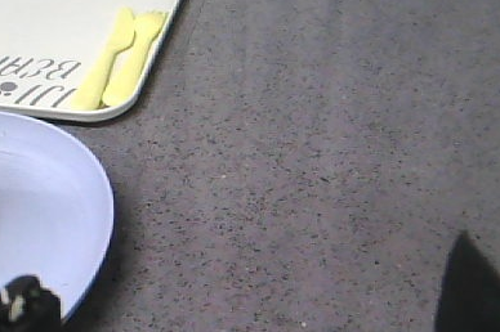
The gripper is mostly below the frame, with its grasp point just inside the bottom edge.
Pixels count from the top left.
sideways move to the plate at (39, 220) (cm): 12 left
the plate at (39, 220) ahead of fingertips along the tool axis (cm): 25
